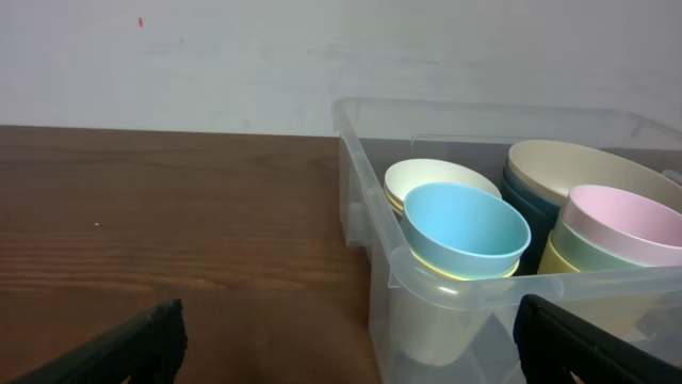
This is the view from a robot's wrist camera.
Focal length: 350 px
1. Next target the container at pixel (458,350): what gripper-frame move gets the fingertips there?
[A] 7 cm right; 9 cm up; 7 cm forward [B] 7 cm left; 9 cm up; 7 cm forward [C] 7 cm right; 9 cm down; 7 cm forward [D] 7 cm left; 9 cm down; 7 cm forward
[C] 7 cm right; 9 cm down; 7 cm forward
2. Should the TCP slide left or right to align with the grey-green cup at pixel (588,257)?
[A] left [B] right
[B] right
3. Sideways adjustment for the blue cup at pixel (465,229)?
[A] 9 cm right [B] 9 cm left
[A] 9 cm right
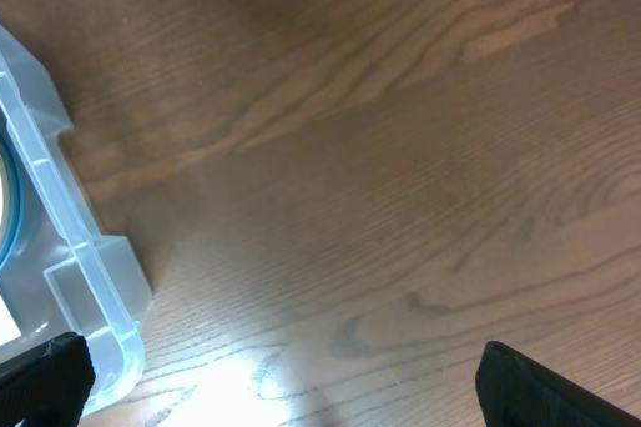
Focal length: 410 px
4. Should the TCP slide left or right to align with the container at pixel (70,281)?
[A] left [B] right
[A] left
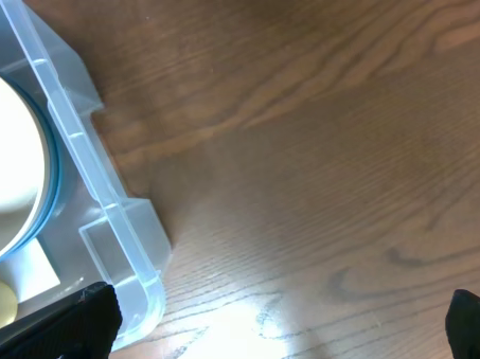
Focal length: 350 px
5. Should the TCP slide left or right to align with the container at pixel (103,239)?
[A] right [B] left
[B] left
